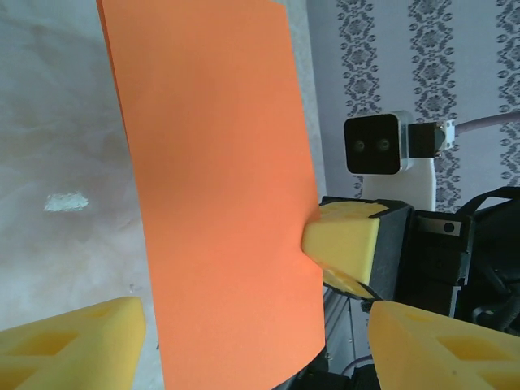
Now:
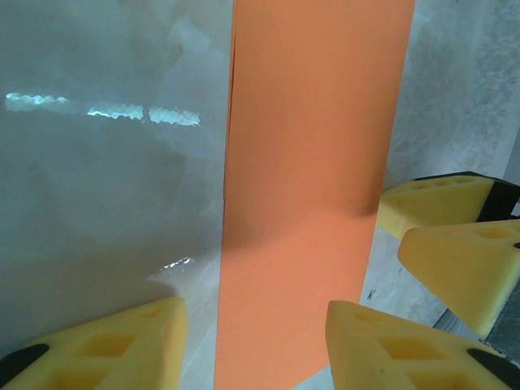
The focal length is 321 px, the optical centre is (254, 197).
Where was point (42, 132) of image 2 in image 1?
out of view
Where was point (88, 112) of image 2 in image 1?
out of view
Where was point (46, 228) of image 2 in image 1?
out of view
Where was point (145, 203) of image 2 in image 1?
out of view
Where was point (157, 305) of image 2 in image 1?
on the gripper
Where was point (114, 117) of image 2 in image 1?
out of view
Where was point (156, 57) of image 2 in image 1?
out of view
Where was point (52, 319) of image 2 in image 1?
out of view
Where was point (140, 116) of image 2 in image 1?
out of view
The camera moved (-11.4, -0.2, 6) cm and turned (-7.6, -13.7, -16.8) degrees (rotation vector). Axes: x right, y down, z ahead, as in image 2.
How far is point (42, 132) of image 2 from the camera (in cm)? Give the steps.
Match in image 1: out of view, so can't triangulate
Depth by eye ~ 5.9 cm
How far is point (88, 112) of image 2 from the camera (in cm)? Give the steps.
Match in image 1: out of view, so can't triangulate
Depth by eye ~ 6.3 cm
